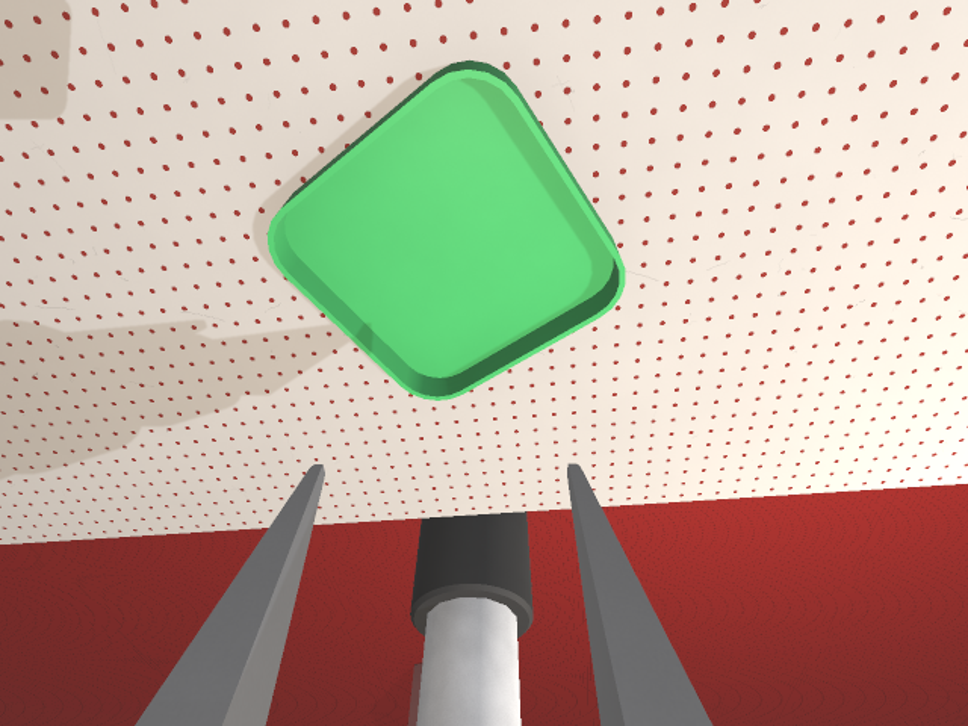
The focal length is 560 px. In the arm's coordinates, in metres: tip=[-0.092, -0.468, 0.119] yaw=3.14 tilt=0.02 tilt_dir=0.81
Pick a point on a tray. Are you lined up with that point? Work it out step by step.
Tray: pixel (449, 238)
Spot straight below the gripper: (462, 271)
Offset right in the image ≈ -0.005 m
Offset up in the image ≈ 0.017 m
Image right, in the arm's axes = (cos(yaw), sin(yaw)) = (cos(3.14), sin(3.14)) = (-1.000, 0.002)
Image up, in the arm's axes = (-sin(yaw), cos(yaw)) = (-0.002, -1.000)
Move = offset right · image right + offset up · image up = -0.005 · (-1.000, 0.002) + 0.017 · (-0.002, -1.000) = (0.005, -0.017) m
New position = tip + move = (-0.092, -0.468) + (0.005, -0.017) = (-0.087, -0.485) m
Distance to move = √(0.005² + (-0.017)²) = 0.018 m
Lined up (within 0.02 m)? 0.018 < 0.02, so yes
